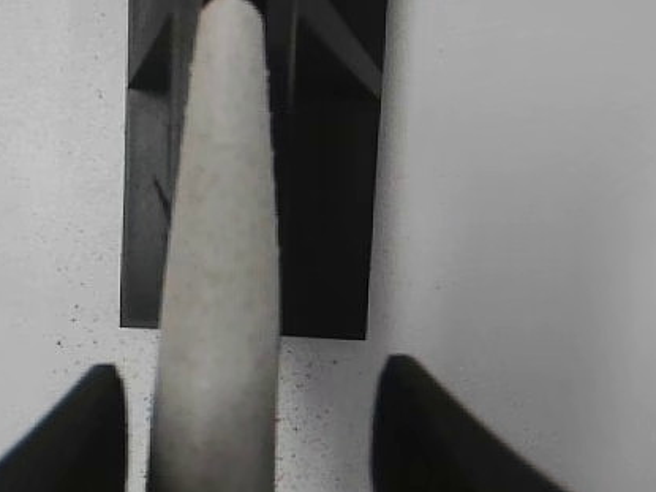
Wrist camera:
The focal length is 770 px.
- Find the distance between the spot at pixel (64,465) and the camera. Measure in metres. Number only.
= 0.085
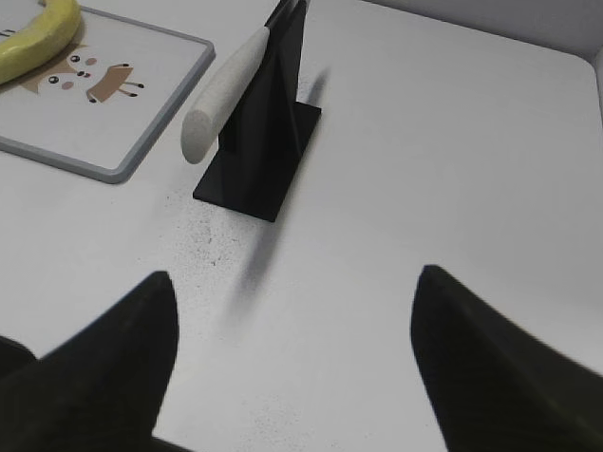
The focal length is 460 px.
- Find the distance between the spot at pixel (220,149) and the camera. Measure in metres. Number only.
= 0.359
